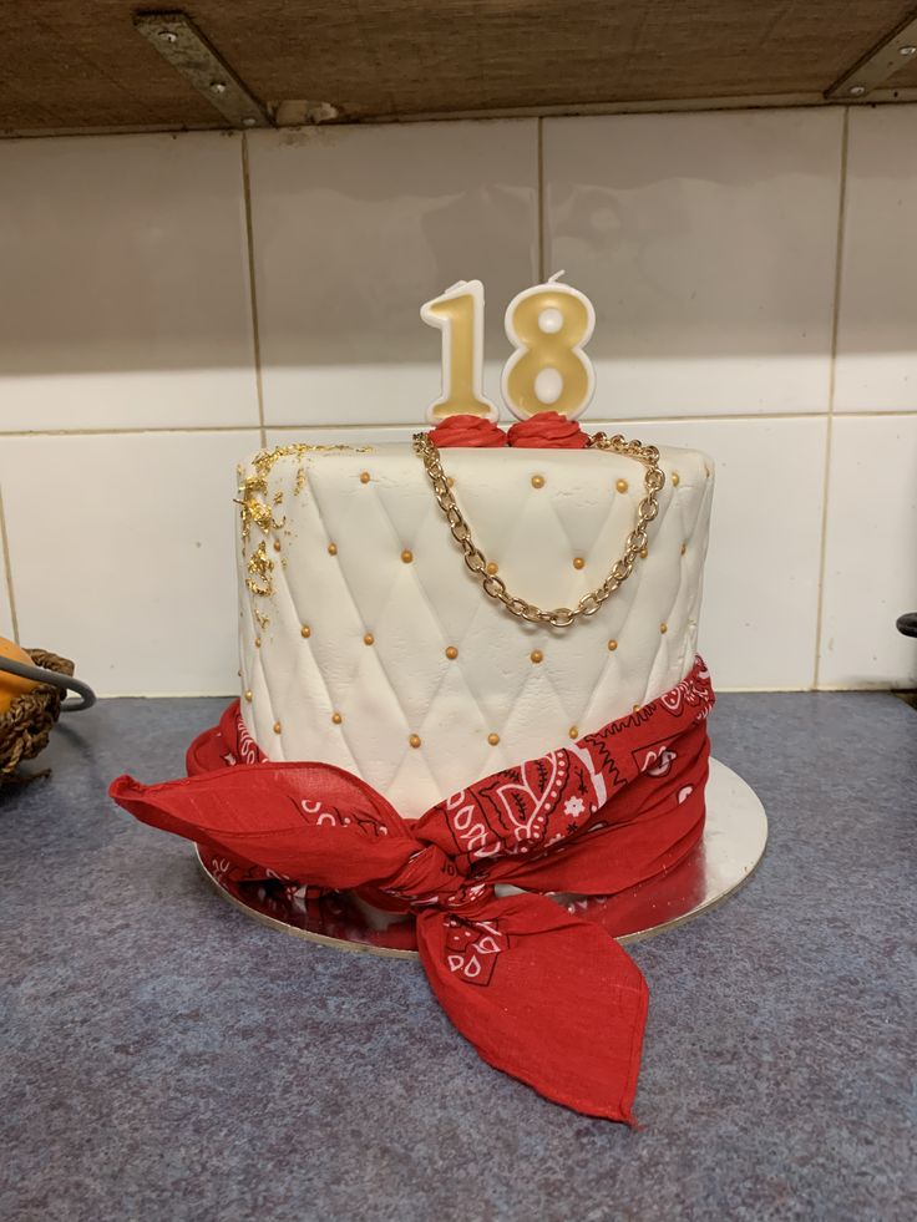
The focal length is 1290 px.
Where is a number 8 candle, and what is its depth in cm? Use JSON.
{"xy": [548, 351], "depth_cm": 58.6}
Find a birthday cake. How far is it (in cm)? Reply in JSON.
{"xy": [471, 700], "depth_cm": 52.6}
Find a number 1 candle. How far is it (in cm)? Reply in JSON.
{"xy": [460, 351], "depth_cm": 58.5}
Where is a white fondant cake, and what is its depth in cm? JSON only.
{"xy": [430, 624], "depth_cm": 52.0}
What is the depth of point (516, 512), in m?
0.515
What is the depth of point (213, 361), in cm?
77.2
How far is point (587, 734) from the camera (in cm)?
54.0
